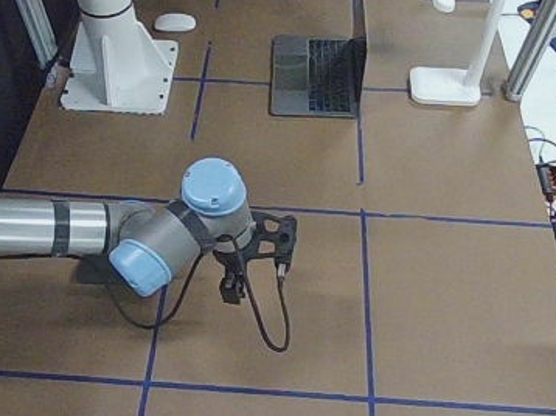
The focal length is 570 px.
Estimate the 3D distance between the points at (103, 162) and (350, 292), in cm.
63.4
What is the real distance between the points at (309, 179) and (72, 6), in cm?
66.7
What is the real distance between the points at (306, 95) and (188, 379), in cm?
76.5
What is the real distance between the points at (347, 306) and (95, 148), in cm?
69.0
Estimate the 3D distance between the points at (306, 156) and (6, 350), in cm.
75.1
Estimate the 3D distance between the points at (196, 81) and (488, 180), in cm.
75.2
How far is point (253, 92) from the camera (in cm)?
145.6
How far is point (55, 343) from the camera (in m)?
1.07
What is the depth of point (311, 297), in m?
1.12
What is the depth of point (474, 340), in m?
1.07
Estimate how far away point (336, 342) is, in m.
1.06
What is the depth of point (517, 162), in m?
1.32
